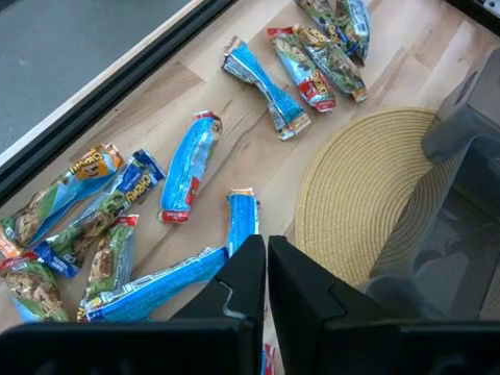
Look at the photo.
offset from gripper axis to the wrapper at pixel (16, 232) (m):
0.200 left, 0.077 down
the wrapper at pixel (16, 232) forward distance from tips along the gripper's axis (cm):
16.1
